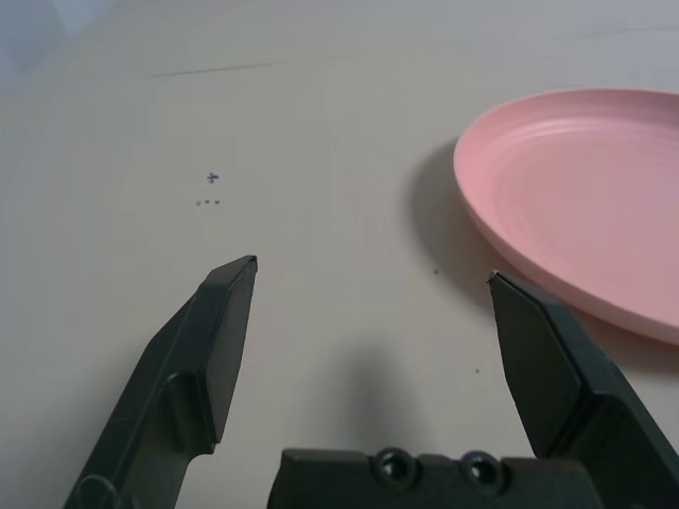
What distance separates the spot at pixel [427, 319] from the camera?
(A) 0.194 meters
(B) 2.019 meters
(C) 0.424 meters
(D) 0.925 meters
A
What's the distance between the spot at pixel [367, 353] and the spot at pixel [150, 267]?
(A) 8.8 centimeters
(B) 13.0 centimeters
B
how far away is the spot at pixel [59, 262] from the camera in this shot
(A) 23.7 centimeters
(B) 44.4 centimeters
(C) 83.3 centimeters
A
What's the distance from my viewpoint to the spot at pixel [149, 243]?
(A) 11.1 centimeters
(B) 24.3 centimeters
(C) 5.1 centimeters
B
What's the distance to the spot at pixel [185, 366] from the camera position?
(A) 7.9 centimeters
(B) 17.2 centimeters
A
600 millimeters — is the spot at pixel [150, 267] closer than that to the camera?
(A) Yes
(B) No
A
